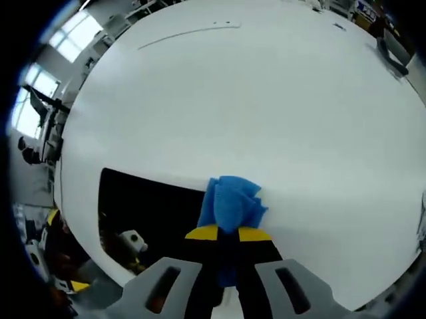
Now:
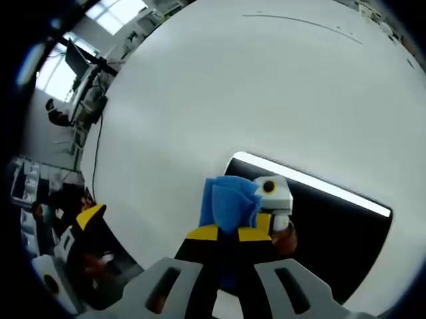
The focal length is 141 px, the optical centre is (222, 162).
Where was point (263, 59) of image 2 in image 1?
[126, 95]
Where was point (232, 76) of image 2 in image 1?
[109, 117]
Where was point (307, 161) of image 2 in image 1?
[131, 166]
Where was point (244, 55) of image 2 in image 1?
[118, 95]
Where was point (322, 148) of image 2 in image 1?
[140, 154]
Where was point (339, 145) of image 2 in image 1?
[152, 147]
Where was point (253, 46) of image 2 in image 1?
[126, 83]
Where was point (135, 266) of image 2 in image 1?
[89, 259]
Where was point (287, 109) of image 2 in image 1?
[126, 133]
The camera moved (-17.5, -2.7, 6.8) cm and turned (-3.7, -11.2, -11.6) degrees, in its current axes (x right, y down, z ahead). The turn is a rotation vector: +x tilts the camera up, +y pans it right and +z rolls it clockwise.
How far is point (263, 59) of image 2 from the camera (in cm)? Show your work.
Match in image 1: (126, 95)
Lens distortion: too large to triangulate
Depth by eye ≈ 15.8 cm
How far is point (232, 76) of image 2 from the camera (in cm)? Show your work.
Match in image 1: (109, 117)
Lens distortion: too large to triangulate
Depth by eye ≈ 16.7 cm
